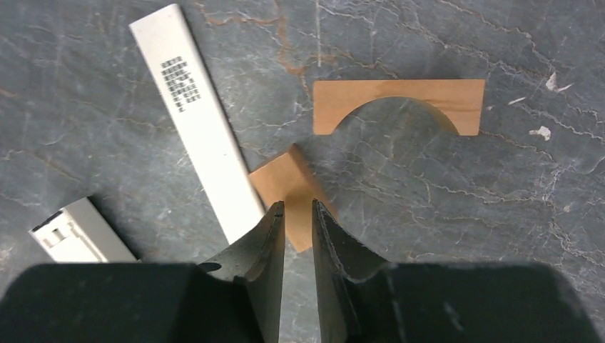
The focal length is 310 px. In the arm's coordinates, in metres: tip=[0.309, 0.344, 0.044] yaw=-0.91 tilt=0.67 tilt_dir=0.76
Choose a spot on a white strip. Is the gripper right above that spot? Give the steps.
White strip: pixel (160, 31)
Going straight down, the gripper lands at: (299, 203)
Offset right in the picture ≈ -0.073 m
Offset up in the picture ≈ 0.087 m
Picture right, in the arm's axes = (cos(yaw), sin(yaw)) = (cos(-0.91), sin(-0.91)) = (0.614, -0.790)
Picture up, in the arm's axes = (-sin(yaw), cos(yaw)) = (0.790, 0.614)
Move = offset right · picture right + offset up · picture up = -0.073 · (0.614, -0.790) + 0.087 · (0.790, 0.614) = (0.024, 0.111) m
Goal = tip + move = (0.309, 0.344) + (0.024, 0.111) = (0.333, 0.455) m
Distance to move = √(0.024² + 0.111²) = 0.114 m
Lined up (within 0.02 m)? 0.114 ≥ 0.02, so no
